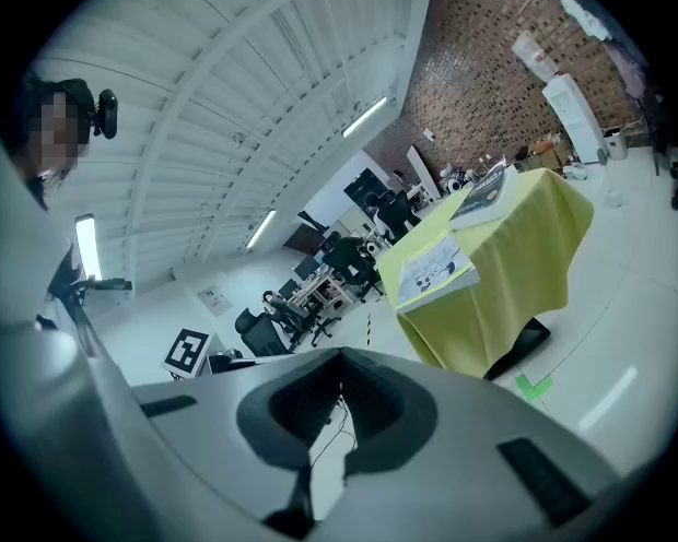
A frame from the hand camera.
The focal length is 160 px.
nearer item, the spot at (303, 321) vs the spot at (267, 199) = the spot at (303, 321)
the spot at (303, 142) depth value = 3.12 m
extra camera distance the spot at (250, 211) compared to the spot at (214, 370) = 3.82 m
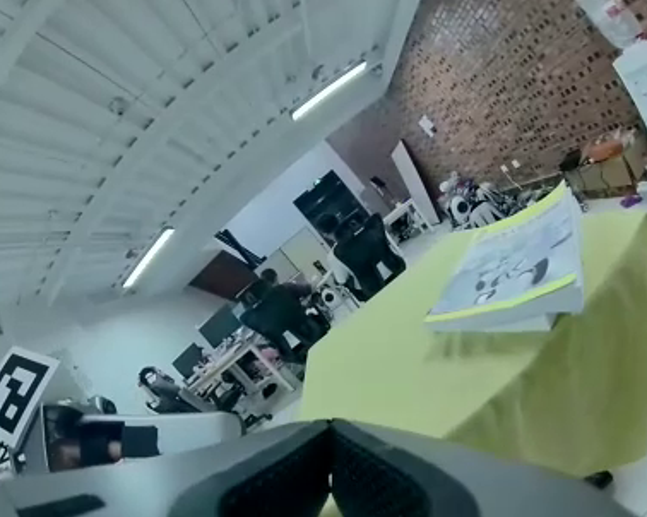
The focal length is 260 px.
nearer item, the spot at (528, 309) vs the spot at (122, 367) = the spot at (528, 309)
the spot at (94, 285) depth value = 3.75 m
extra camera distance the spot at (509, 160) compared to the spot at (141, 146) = 0.43 m
